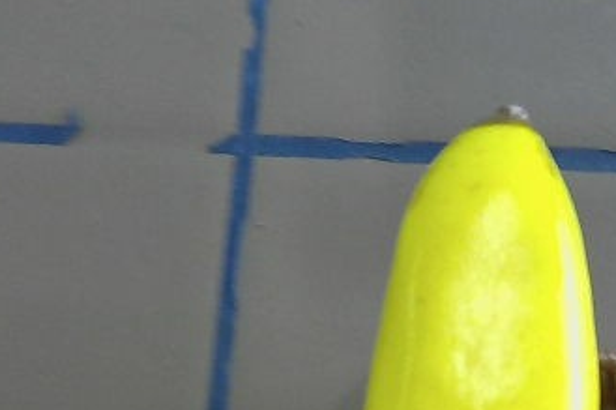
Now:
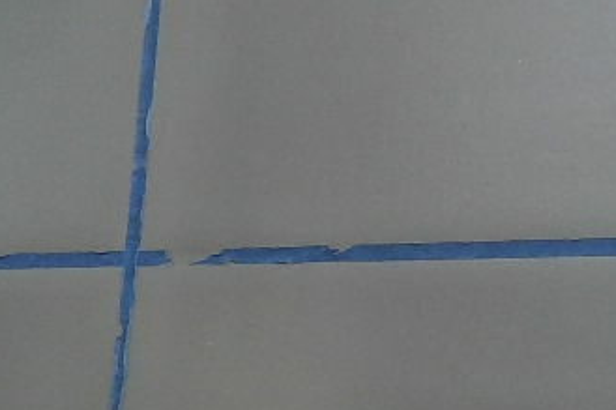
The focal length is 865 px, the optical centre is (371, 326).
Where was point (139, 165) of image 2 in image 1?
out of view
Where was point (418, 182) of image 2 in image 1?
out of view
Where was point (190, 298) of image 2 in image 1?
out of view
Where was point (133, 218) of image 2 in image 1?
out of view
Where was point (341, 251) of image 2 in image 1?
out of view
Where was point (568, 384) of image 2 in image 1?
out of view
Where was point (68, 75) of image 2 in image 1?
out of view
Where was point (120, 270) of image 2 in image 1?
out of view
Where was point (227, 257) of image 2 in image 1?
out of view
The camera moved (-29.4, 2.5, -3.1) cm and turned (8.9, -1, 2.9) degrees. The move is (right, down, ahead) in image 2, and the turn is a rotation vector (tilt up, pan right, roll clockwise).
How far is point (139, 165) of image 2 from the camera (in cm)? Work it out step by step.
In image 1: out of view, so can't triangulate
Depth by eye ≈ 54.1 cm
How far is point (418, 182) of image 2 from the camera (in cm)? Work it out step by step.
In image 1: out of view, so can't triangulate
Depth by eye ≈ 49.9 cm
